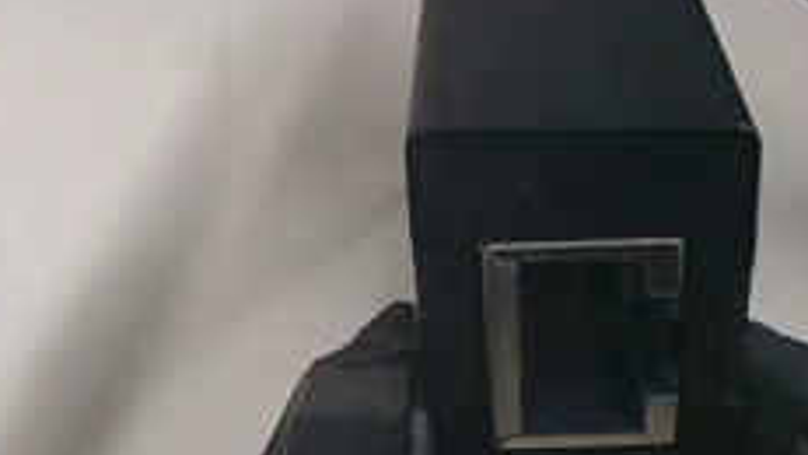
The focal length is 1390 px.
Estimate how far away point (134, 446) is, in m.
0.238
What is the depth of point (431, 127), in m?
0.079
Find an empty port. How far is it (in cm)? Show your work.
Location: (589, 348)
Edge pixels: (487, 344), (680, 344)
Apparent size = 680 - 487 = 193 px
True size: about 1.1 cm
Depth = focal length * true size / apparent size = 1390 * 1.1 / 193 = 7.9 cm
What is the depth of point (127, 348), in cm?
25.7
